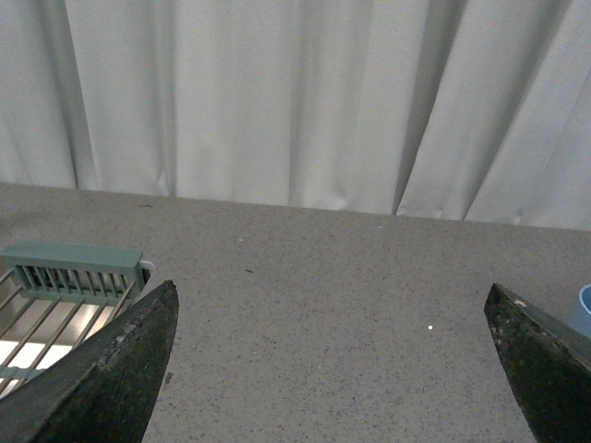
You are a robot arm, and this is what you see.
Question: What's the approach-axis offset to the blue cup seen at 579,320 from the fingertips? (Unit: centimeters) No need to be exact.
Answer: 20 cm

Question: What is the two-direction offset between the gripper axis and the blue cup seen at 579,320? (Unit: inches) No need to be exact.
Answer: 11 in right / 8 in down

